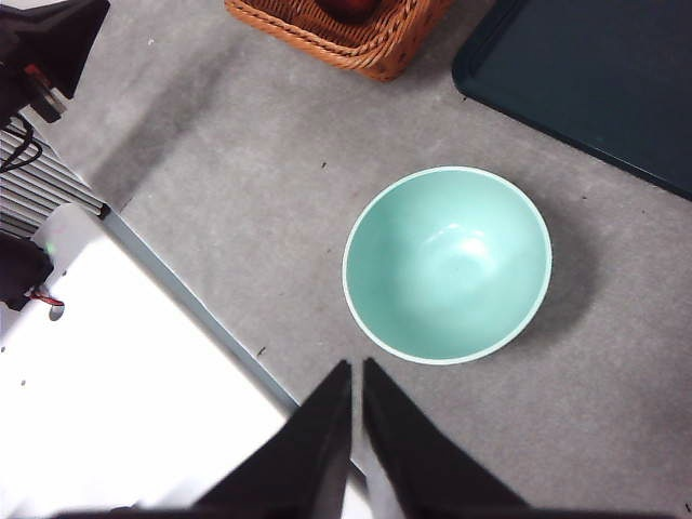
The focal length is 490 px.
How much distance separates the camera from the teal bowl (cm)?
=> I'd say 33.4 cm.
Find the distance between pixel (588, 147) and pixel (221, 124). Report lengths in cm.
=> The distance is about 31.8 cm.
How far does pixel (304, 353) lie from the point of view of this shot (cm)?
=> I'd say 35.4 cm.
